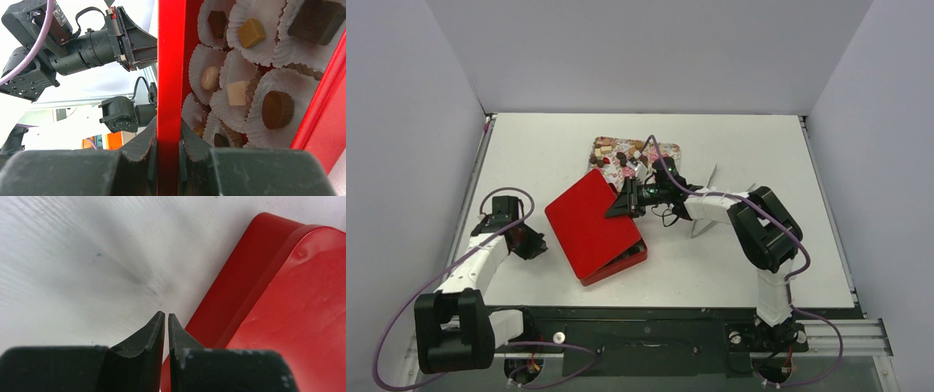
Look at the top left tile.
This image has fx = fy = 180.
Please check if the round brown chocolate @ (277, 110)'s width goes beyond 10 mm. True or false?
True.

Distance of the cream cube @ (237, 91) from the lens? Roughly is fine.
232 mm.

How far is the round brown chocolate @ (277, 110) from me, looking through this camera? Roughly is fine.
179 mm.

